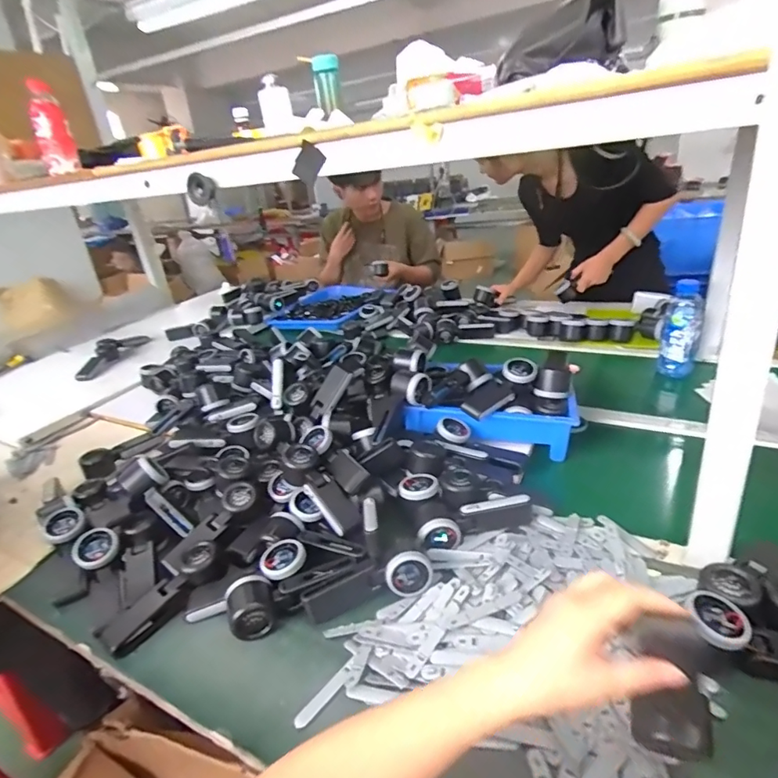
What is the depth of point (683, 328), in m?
1.031
